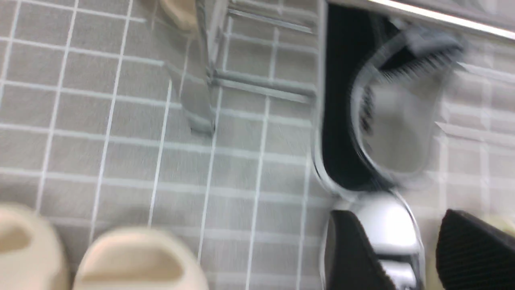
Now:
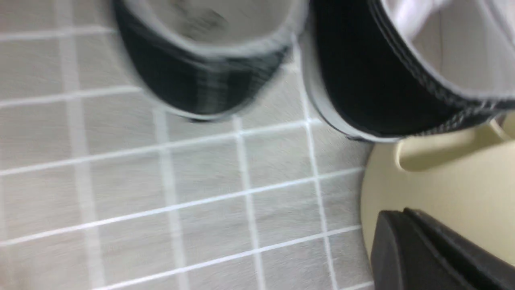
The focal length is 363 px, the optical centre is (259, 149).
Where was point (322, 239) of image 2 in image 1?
out of view
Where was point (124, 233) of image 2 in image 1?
[270, 251]
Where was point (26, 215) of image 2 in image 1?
[218, 222]
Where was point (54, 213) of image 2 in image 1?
[234, 226]
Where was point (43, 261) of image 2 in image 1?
[219, 254]
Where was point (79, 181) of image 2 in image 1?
[252, 210]
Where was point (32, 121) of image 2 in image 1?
[236, 167]
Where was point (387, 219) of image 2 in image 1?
on the gripper
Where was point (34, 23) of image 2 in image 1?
[252, 110]
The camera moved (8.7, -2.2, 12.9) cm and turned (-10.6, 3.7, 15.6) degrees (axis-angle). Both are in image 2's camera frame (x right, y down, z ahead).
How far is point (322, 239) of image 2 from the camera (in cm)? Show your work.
In image 1: out of view, so can't triangulate
Estimated depth ≈ 24.6 cm
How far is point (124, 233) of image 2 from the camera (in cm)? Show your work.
In image 1: (270, 251)
Lens distortion: small
With the camera's turn undone = (270, 251) rotated by (10.6, -3.7, -15.6) degrees = (264, 179)
Disparity in x = 264 - 124 = 140 px
Pixels from centre = 264 - 259 = 5 px
Depth = (focal length * move right - pixels from centre * move ahead) / disparity = (363 * 8.7 - 5 * 12.9) / 140 = (3158.1 - 64.5) / 140 = 3093.6 / 140 = 22.1 cm
